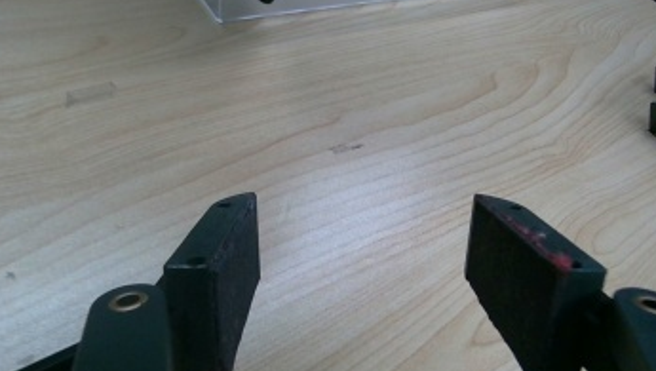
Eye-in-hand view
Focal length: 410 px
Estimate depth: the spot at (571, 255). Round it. ~0.07m
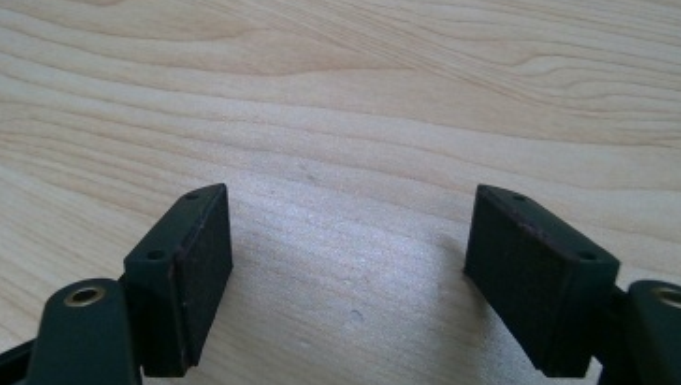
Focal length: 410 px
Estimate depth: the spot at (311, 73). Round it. ~0.14m
